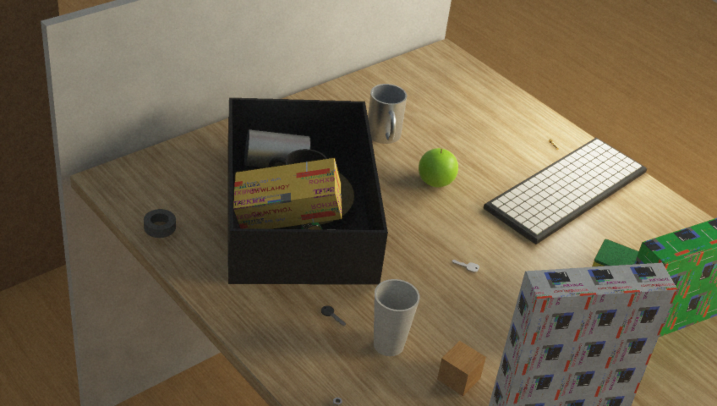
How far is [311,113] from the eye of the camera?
2.064m

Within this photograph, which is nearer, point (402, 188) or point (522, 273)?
point (522, 273)

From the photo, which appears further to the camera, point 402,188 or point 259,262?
point 402,188

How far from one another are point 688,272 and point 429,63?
2.922 ft

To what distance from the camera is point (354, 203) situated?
2.008 meters

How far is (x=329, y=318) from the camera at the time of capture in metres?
1.778

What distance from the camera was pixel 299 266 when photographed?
5.922ft

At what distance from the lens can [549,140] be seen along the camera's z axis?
2.223 m

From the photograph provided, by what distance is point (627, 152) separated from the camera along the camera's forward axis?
137.09 inches

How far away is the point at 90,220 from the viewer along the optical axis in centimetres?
211.6

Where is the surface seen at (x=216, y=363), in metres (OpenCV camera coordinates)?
(-0.346, 0.392, 2.626)

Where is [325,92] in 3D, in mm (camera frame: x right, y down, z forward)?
(-71, -235, 2287)

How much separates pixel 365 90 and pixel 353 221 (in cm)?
43.9

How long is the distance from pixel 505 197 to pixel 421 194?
15.9 cm

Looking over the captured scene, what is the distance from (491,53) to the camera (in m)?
3.874

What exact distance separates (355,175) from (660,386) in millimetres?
693

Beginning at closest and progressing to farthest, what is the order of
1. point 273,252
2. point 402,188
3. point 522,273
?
point 273,252, point 522,273, point 402,188
